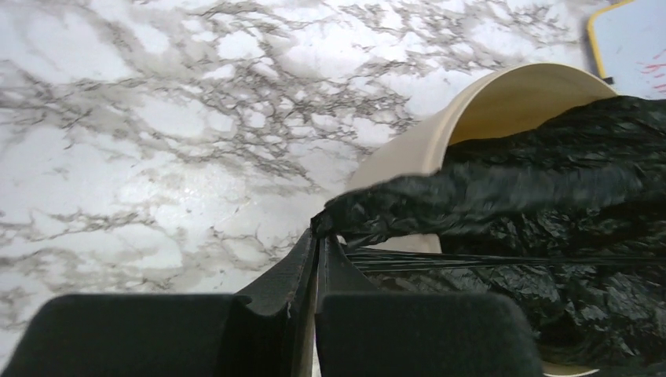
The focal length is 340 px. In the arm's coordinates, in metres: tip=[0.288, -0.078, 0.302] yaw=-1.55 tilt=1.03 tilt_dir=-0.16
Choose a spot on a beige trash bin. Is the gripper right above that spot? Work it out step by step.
Beige trash bin: pixel (514, 98)
Spot straight below the gripper: (261, 238)
Gap right in the picture: about 0.179 m
Gap up in the picture: about 0.112 m
Picture right, in the arm's axes = (cos(yaw), sin(yaw)) = (cos(-1.55), sin(-1.55)) = (0.021, -1.000)
Picture up, in the arm's axes = (-sin(yaw), cos(yaw)) = (1.000, 0.021)
Move = gap right * picture right + gap up * picture up = 0.179 * (0.021, -1.000) + 0.112 * (1.000, 0.021) = (0.116, -0.177) m
Target = tip + move = (0.288, -0.078) + (0.116, -0.177) = (0.404, -0.255) m
Distance to move = sqrt(0.116^2 + (-0.177)^2) = 0.212 m
Lined up (within 0.02 m)? 0.212 >= 0.02, so no
